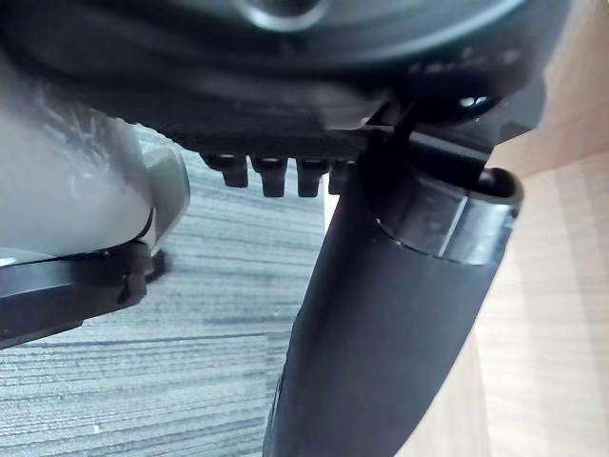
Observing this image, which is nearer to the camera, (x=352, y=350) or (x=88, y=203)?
(x=352, y=350)

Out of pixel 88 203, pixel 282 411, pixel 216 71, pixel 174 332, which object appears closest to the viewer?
pixel 216 71

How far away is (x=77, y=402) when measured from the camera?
0.343 meters

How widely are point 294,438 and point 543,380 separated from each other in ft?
2.193

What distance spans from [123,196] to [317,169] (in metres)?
0.082

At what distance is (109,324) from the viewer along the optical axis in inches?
14.81

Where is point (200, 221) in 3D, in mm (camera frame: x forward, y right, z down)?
(466, -188, -35)

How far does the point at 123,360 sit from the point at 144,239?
1.041ft

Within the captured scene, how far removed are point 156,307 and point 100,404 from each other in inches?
5.01

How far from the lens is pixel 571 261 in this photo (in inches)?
19.60

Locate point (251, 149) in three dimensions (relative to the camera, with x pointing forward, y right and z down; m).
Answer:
(0.079, -0.018, -0.026)

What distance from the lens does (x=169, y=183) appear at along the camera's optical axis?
17.4cm

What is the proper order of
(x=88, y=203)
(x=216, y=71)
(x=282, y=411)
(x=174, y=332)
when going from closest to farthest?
(x=216, y=71) < (x=282, y=411) < (x=88, y=203) < (x=174, y=332)

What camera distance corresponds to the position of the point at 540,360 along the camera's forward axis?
53.5 centimetres

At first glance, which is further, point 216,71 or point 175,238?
point 175,238

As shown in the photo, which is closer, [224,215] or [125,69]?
[125,69]

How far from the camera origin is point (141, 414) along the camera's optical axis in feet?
1.218

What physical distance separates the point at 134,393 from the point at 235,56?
0.460 m

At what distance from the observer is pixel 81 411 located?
1.123 feet

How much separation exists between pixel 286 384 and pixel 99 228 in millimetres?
99

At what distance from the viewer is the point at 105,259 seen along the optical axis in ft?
0.404

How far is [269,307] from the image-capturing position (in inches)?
19.39

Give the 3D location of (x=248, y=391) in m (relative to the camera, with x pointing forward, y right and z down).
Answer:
(0.444, -0.103, 0.232)
